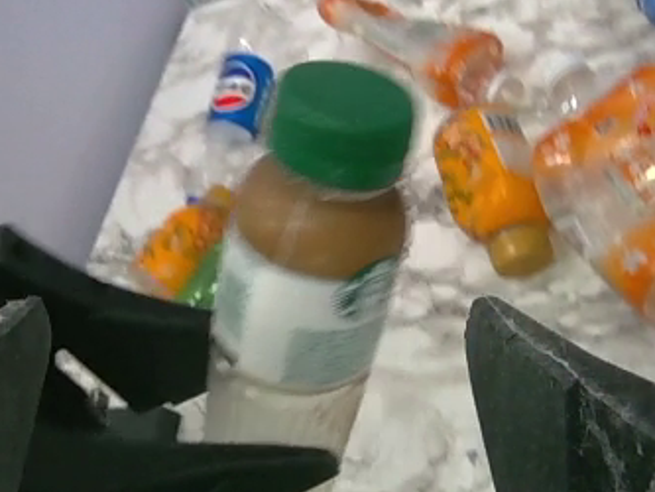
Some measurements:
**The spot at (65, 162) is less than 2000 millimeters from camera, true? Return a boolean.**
true

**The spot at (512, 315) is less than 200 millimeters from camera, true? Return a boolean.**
true

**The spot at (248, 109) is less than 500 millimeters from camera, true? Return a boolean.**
false

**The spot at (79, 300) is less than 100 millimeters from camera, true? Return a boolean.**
false

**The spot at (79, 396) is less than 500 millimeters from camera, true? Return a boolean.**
true

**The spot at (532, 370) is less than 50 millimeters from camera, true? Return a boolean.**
false

